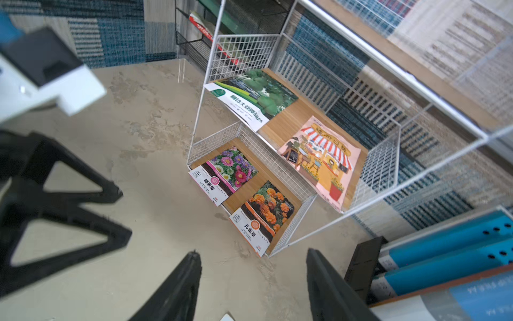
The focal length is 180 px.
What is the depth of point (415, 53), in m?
0.40
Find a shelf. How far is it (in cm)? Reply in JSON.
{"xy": [288, 121], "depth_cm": 33.6}
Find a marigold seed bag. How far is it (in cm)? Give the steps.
Position in the image: (263, 217)
Endpoints: (248, 200), (277, 232)
Size in the image = √((277 − 248)² + (232 − 200)²) = 43 px
Physical size ≈ 10.9 cm
Depth = focal length × physical size ÷ size in the image = 180 × 10.9 ÷ 43 = 45.6 cm
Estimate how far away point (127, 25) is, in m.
0.60
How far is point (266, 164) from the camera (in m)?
0.59
